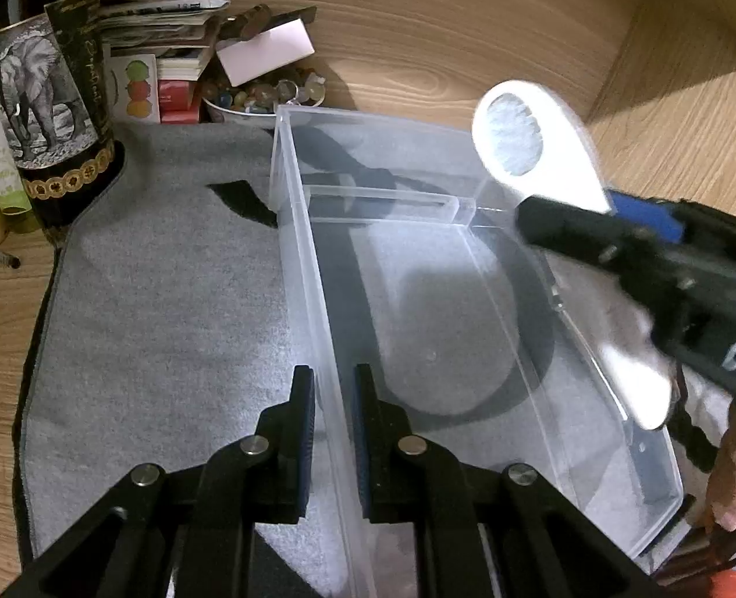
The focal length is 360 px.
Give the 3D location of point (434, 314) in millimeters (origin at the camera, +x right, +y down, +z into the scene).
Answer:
(41, 10, 216)

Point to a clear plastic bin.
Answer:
(449,283)

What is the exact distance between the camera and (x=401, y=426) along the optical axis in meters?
0.088

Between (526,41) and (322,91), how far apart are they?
26.9 centimetres

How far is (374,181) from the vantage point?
0.230m

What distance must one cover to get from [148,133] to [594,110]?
56.5 cm

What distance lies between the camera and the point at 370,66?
0.317 m

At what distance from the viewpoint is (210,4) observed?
0.157 metres

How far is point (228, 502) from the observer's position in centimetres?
5.7

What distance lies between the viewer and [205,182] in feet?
0.726

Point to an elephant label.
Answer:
(42,84)

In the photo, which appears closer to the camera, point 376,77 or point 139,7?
point 139,7

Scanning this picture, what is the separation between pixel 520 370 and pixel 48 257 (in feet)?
1.050

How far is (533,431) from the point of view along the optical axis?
0.189 metres

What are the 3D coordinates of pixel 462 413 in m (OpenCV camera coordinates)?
(0.052, 0.062, 0.184)

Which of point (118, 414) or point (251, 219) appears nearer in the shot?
point (118, 414)

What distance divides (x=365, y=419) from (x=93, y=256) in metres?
0.183

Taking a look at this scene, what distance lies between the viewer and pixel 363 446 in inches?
3.21

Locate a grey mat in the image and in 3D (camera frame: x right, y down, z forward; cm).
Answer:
(158, 306), at (-11.1, 0.5, 16.8)

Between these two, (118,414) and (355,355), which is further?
(355,355)
